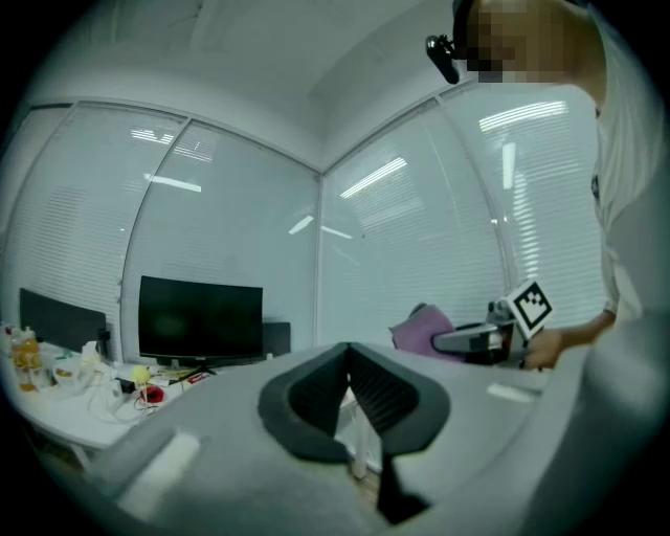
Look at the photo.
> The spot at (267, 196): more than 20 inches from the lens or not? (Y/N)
Y
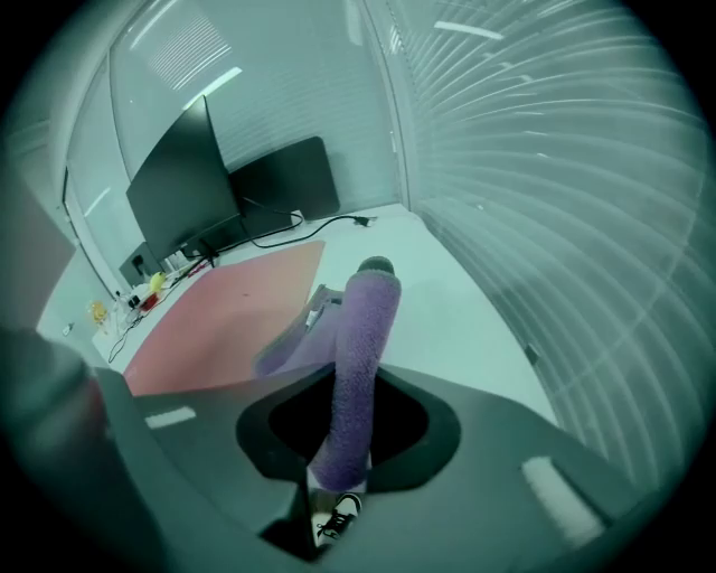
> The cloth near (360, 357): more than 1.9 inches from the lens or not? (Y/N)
Y
